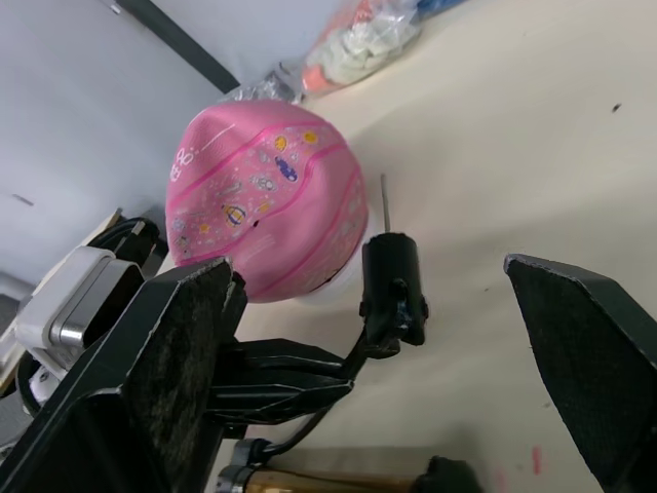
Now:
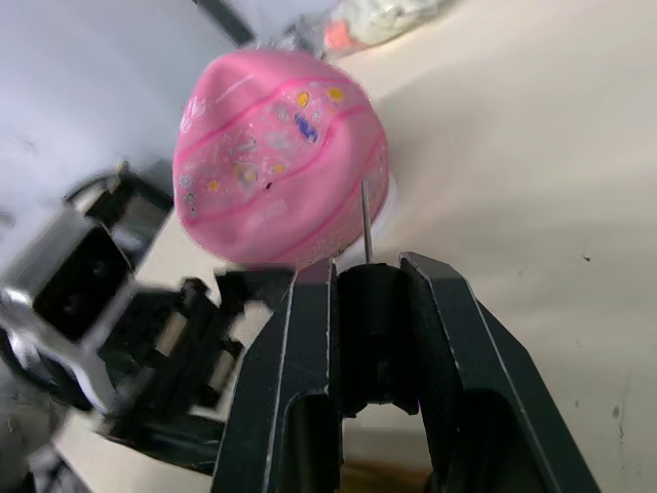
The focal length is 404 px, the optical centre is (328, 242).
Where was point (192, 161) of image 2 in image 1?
[183, 207]
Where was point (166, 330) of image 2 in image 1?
hidden
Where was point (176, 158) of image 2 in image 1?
[167, 205]
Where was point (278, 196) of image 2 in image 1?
[265, 233]
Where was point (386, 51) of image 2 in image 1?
[360, 90]
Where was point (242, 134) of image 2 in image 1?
[228, 178]
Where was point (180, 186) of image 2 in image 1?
[172, 230]
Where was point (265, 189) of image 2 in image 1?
[252, 227]
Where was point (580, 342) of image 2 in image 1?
hidden
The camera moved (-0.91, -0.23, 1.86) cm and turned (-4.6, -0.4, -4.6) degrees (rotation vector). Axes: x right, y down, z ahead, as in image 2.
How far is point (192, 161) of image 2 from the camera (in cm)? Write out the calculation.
Same point in image 1: (183, 207)
Lens distortion: small
Without the rotation = (183, 207) rotated by (4.6, 0.4, 4.6) degrees = (189, 163)
Parallax in x = 189 - 192 = -3 px, too small to triangulate
Depth by eye ≈ 31.9 cm
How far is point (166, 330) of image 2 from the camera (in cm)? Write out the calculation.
Same point in image 1: hidden, so can't triangulate
Depth by eye ≈ 18.4 cm
